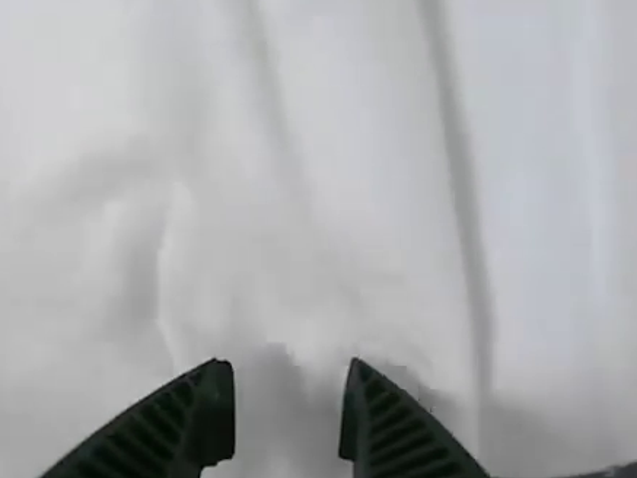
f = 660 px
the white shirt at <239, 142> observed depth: 11.9cm
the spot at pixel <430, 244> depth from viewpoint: 12.3cm
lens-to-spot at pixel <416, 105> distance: 11.3cm
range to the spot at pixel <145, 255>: 13.1cm
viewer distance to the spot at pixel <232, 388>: 12.2cm
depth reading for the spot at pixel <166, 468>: 9.5cm
